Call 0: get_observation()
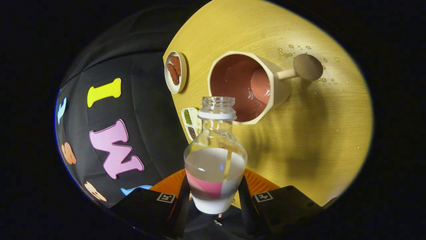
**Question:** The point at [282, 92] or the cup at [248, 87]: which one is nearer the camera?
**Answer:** The nearer one is the point at [282, 92].

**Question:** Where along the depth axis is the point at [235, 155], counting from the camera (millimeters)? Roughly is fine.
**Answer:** It's about 88 millimetres away.

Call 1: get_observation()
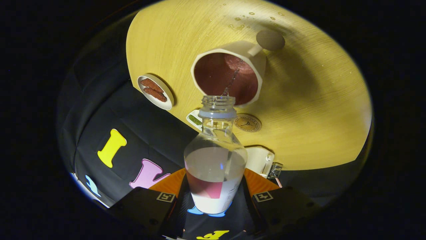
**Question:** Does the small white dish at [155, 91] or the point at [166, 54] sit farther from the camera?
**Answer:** The small white dish at [155, 91], I'd say.

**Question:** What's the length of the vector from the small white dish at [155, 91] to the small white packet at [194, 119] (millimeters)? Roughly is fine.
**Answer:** roughly 216 millimetres

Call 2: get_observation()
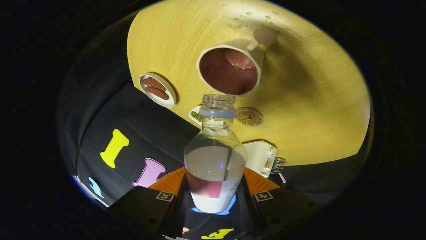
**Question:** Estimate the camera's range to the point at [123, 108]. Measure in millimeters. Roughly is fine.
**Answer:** Roughly 578 millimetres.

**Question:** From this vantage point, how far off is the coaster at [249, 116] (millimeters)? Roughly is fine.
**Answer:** Somewhere near 317 millimetres.

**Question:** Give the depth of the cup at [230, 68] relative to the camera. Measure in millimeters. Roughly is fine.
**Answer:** It's about 188 millimetres away.

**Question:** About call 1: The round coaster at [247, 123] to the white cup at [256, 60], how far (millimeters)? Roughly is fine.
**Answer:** It comes to 243 millimetres.

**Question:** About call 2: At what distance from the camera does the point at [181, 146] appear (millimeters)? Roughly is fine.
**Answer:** It's about 636 millimetres away.

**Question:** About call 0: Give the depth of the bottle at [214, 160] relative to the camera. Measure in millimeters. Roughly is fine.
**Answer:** Close to 83 millimetres.

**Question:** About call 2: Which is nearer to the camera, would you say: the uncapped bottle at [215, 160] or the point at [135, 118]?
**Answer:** The uncapped bottle at [215, 160] is nearer the lens.

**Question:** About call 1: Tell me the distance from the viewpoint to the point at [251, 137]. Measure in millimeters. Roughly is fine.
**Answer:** About 396 millimetres from the camera.

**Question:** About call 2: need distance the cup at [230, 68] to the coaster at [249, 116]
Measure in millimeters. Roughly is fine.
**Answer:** ~180 millimetres

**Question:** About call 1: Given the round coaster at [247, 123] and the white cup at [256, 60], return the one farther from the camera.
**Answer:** Farther: the round coaster

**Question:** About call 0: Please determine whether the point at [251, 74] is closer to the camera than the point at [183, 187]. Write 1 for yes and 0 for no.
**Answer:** 0

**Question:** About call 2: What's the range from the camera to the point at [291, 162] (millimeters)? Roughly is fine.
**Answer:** Estimated at 562 millimetres.

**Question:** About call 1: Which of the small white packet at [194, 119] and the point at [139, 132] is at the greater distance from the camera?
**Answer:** That would be the point at [139, 132].

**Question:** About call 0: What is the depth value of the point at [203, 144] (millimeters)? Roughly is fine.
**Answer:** Approximately 90 millimetres.

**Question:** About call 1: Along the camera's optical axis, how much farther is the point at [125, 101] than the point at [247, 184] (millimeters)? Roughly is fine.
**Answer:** Around 494 millimetres, I think.

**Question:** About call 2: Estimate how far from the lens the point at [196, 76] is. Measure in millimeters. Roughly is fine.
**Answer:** It's about 275 millimetres away.

